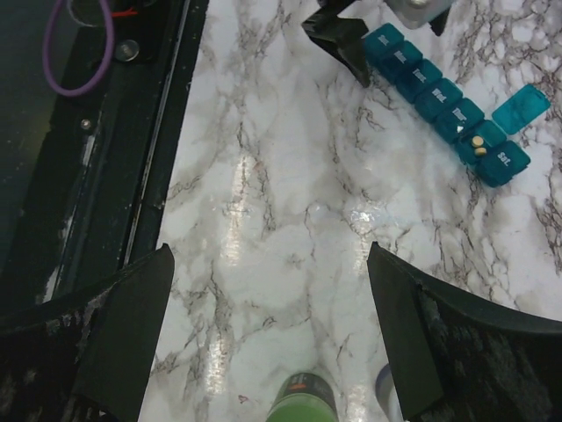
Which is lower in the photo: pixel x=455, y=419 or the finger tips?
In the photo, pixel x=455, y=419 appears lower than the finger tips.
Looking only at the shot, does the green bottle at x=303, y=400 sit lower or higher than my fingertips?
The green bottle at x=303, y=400 is lower in the shot.
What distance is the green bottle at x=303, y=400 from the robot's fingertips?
It measures 11.5cm.
